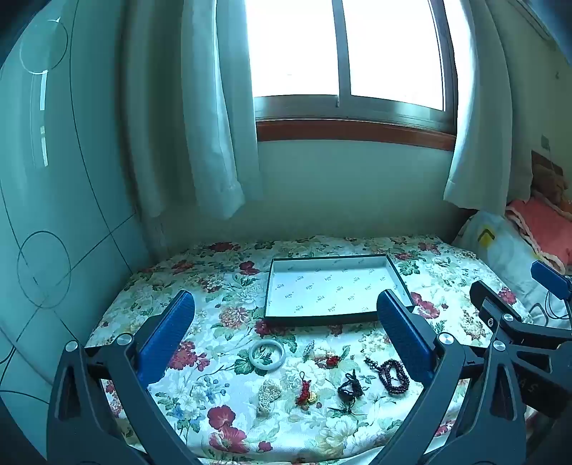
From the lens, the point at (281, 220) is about 82.2cm away.
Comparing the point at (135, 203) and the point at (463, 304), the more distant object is the point at (135, 203).
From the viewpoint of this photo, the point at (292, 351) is 37.8cm away.
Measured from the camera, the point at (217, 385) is 30.7cm away.
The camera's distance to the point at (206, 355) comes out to 36.6cm.
